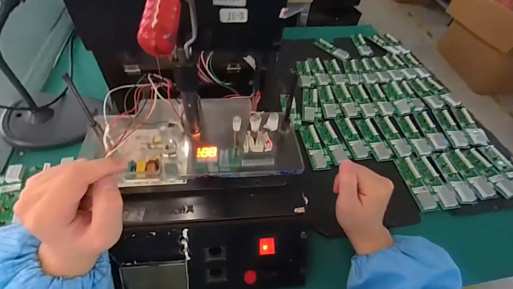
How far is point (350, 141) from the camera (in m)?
0.50
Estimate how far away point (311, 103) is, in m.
0.55
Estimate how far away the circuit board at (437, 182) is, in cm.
45.5
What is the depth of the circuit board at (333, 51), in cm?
70.3
